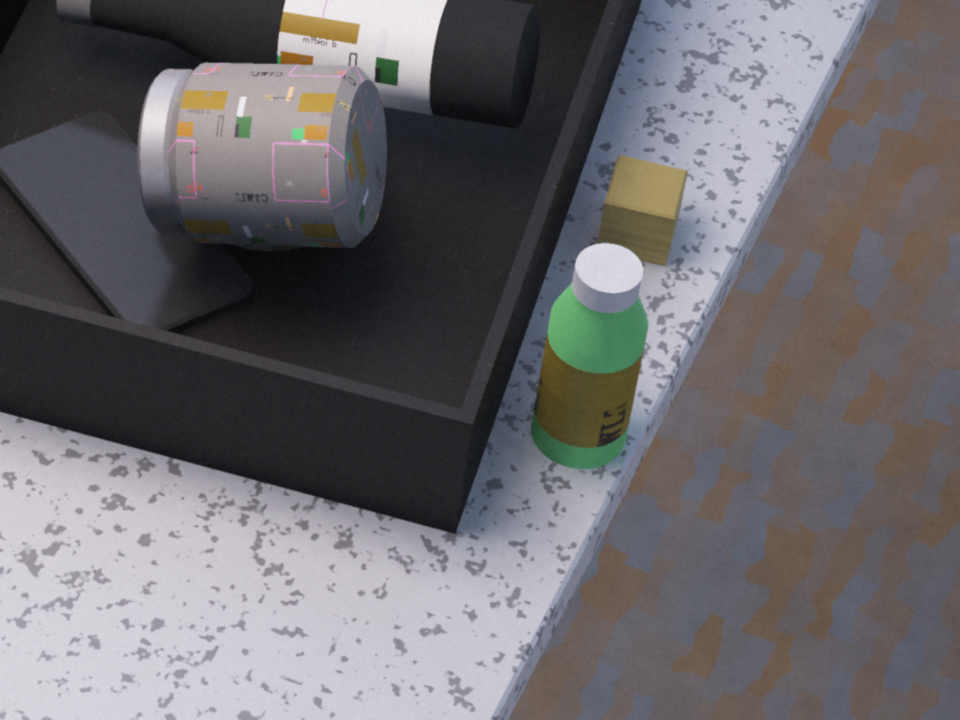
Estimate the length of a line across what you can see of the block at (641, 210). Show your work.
Physical span ≈ 3.5 cm
Edge pixels: (605, 202), (677, 218)
Apparent span = sqrt((677 - 605)^2 + (218 - 202)^2) = 74 px
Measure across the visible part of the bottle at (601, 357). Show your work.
Physical span ≈ 4.3 cm
Edge pixels: (545, 347), (640, 365)
Apparent span = sqrt((640 - 545)^2 + (365 - 347)^2) = 97 px
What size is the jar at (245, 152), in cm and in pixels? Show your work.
Physical span ≈ 11.7 cm
Edge pixels: (138, 149), (386, 158)
Apparent span = sqrt((386 - 138)^2 + (158 - 149)^2) = 248 px
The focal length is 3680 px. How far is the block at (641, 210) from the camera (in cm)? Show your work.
Depth = focal length * physical span / apparent span = 3680 * 3.5 / 74 = 174.1 cm
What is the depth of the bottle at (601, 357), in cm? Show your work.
Depth = focal length * physical span / apparent span = 3680 * 4.3 / 97 = 163.1 cm
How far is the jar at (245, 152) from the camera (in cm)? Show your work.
Depth = focal length * physical span / apparent span = 3680 * 11.7 / 248 = 173.6 cm
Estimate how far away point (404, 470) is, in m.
1.630
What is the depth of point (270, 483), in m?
1.660
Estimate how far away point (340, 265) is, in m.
1.753
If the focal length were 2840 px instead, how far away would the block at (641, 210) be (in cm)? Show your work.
Depth = focal length * physical span / apparent span = 2840 * 3.5 / 74 = 134.3 cm
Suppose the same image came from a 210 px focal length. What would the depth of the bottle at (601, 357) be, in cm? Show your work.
Depth = focal length * physical span / apparent span = 210 * 4.3 / 97 = 9.3 cm
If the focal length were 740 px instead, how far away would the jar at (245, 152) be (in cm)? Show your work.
Depth = focal length * physical span / apparent span = 740 * 11.7 / 248 = 34.9 cm
